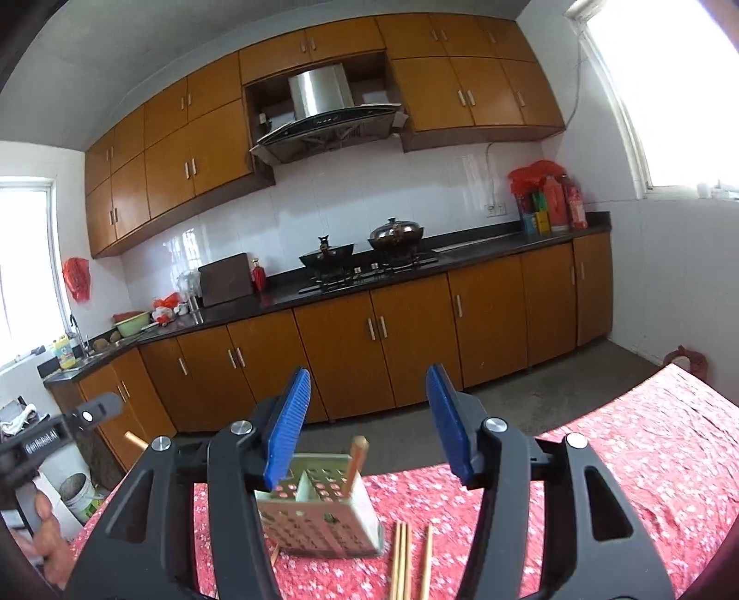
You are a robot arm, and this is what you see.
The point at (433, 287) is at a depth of 1.32 m.
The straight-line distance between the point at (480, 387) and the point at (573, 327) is 0.68 m.
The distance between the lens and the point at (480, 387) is 1.50 m.
